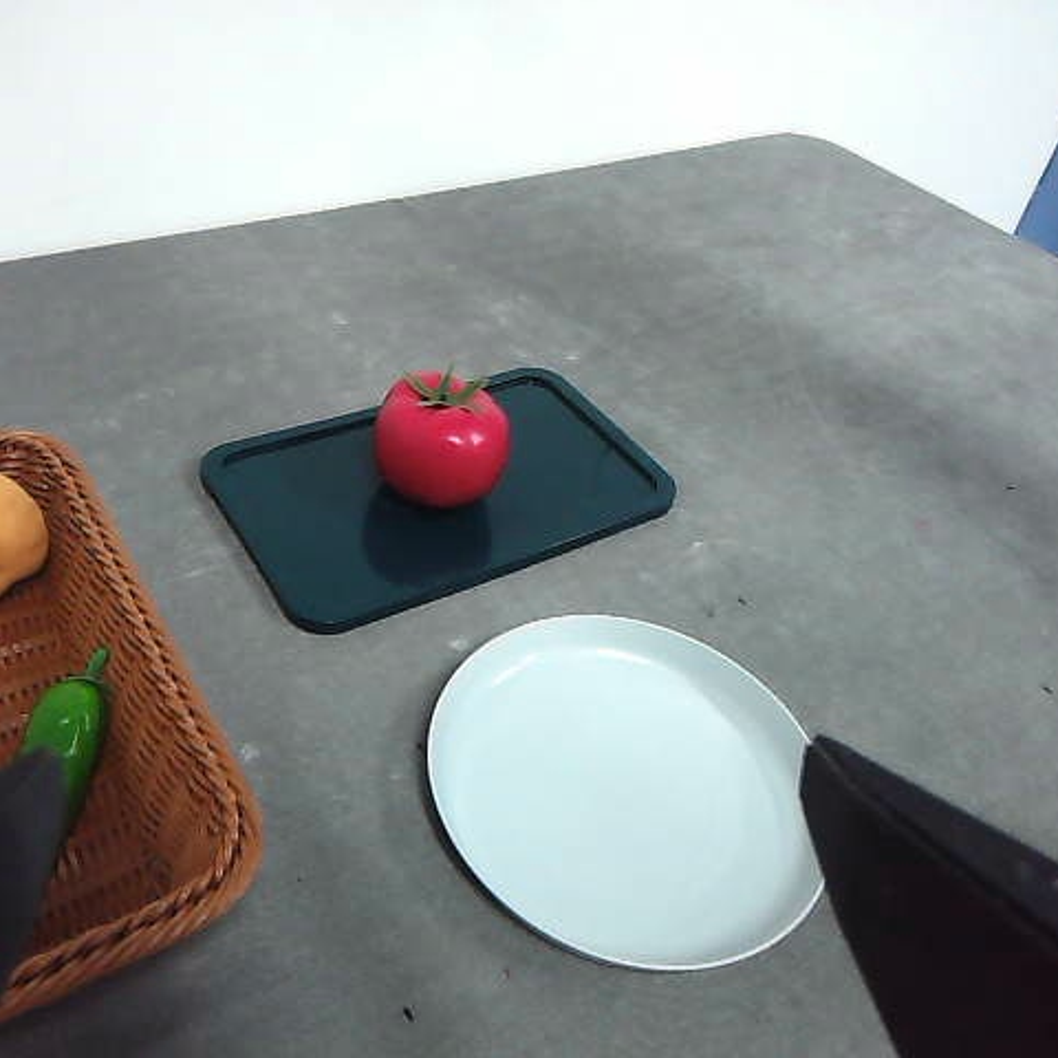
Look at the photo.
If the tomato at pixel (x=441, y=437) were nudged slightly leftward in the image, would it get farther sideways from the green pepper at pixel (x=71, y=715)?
no

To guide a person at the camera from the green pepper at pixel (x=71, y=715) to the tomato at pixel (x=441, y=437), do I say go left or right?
right

